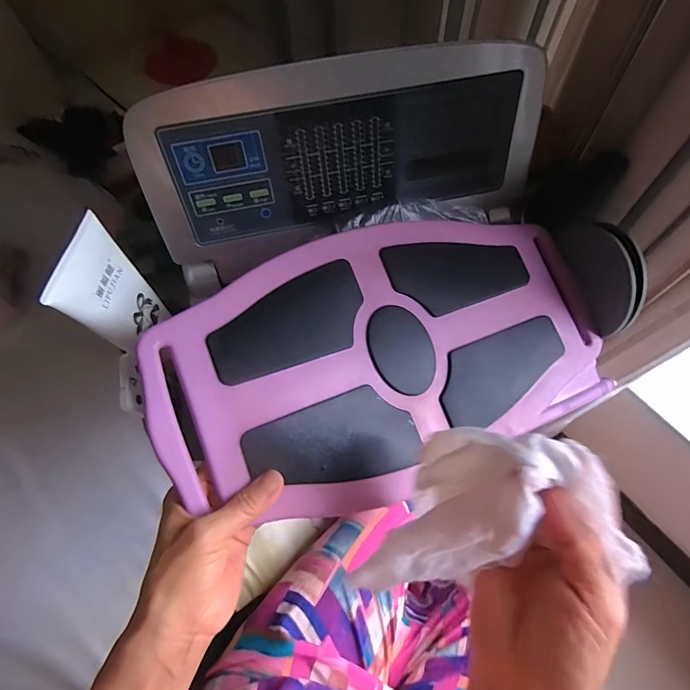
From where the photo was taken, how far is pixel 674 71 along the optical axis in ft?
1.060

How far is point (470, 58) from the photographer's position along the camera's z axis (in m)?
0.313

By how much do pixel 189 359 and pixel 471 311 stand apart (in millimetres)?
242

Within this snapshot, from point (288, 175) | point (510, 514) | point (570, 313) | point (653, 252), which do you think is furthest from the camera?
point (653, 252)

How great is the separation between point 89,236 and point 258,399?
0.172 metres

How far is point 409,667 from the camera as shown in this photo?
50.3 centimetres

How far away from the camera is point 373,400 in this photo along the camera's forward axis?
0.320m

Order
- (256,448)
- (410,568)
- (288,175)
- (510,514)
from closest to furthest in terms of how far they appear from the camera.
1. (510,514)
2. (410,568)
3. (256,448)
4. (288,175)

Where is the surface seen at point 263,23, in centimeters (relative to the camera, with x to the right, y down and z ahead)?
(-16.1, -64.0, 80.1)

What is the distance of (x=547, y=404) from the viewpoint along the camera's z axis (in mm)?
358

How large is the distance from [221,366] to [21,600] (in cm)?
52.5

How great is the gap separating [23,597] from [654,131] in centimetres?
88.3

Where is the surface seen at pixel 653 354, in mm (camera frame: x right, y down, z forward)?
(368, 11, 480)

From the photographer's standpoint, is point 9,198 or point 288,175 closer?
point 288,175

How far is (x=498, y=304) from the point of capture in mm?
369

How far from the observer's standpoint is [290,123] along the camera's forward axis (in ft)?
1.046

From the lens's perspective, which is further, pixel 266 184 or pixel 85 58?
pixel 85 58

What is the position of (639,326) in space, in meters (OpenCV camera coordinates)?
(0.337, -0.021, 0.461)

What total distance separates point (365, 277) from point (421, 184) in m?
0.112

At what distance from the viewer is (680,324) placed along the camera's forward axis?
0.427m

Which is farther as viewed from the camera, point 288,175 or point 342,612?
point 342,612

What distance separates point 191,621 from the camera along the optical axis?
236 millimetres

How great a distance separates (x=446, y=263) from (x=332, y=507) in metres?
0.232
